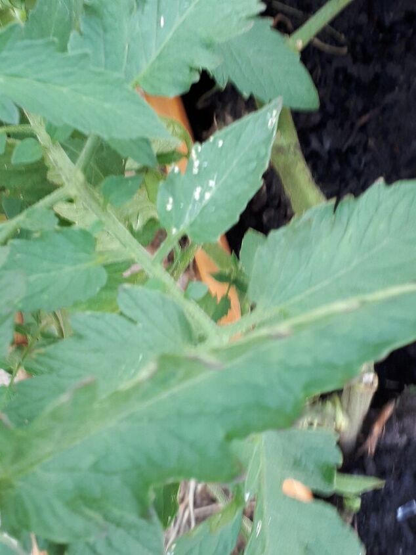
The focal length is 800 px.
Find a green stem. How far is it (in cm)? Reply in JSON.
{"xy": [118, 228], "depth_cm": 33.9}
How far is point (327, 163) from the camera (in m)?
0.499
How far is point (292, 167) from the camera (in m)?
0.448
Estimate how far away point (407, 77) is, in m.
0.468
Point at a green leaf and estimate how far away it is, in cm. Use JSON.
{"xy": [104, 348], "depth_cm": 29.6}
